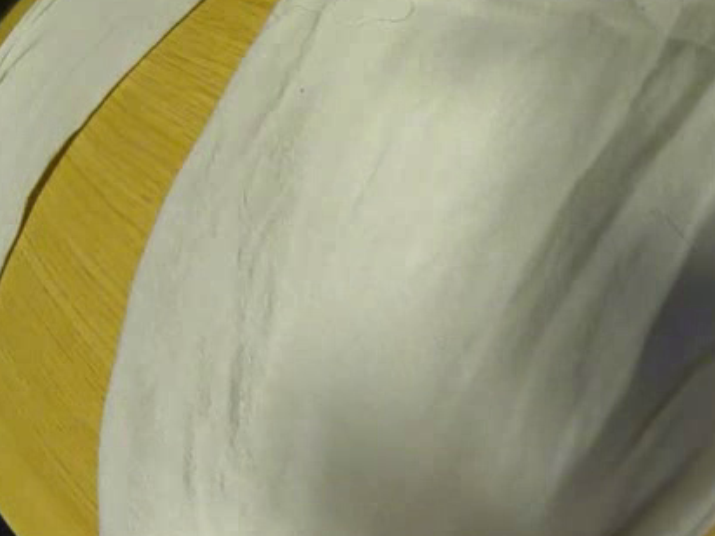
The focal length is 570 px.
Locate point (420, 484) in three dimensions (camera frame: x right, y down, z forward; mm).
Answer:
(13, 62, 134)

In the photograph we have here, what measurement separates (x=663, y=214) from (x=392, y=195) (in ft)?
0.216

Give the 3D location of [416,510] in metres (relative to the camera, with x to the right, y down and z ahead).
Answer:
(0.012, 0.071, 0.134)

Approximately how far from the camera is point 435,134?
5.32 inches

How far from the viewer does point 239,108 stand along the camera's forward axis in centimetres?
16.0

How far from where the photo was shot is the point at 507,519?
0.406 ft

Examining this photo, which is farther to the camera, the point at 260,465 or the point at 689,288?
the point at 260,465

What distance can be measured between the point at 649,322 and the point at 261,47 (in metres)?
0.144

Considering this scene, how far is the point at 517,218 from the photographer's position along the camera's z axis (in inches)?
5.00

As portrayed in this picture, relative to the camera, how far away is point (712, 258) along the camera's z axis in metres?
0.109

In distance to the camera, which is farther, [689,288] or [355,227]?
[355,227]

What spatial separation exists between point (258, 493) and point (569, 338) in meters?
0.103

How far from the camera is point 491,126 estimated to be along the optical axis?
0.425 feet

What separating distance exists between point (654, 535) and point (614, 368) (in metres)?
0.050

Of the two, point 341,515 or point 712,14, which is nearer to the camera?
point 712,14

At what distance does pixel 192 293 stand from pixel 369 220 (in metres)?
0.060

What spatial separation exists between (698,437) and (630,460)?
0.060 ft

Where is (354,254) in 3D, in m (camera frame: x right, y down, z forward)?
(-0.001, -0.004, 0.141)

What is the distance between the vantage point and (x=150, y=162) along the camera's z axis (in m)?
0.176

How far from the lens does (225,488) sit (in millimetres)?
157

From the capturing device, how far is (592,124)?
122 mm
